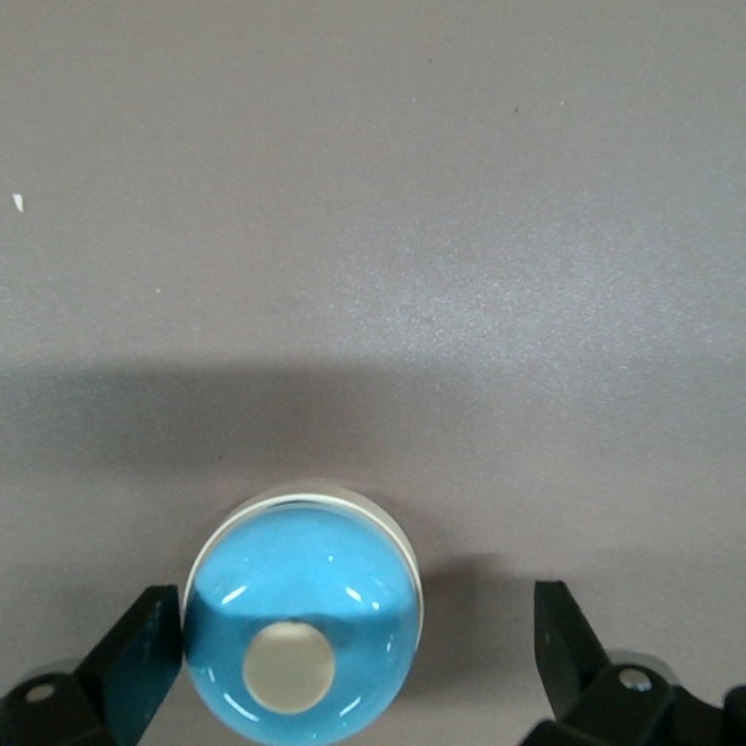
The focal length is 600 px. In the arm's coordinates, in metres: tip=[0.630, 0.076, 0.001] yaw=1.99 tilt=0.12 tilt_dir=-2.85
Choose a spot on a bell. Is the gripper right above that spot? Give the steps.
Bell: at (303, 628)
Where the gripper would land: (357, 594)
Error right in the image ≈ -0.010 m
Error up in the image ≈ 0.005 m (measured parallel to the ground, though from here the point appears below the landing spot)
Image right, in the arm's axes = (cos(yaw), sin(yaw)) = (cos(1.99), sin(1.99)) = (-0.407, 0.913)
Image up, in the arm's axes = (-sin(yaw), cos(yaw)) = (-0.913, -0.407)
Move = error right × image right + error up × image up = -0.010 × (-0.407, 0.913) + 0.005 × (-0.913, -0.407) = (0.000, -0.011) m
New position = tip + move = (0.630, 0.076) + (0.000, -0.011) = (0.630, 0.065) m
Length of the move = √(0.000² + (-0.011)²) = 0.011 m
Lined up (within 0.02 m)? 0.011 < 0.02, so yes
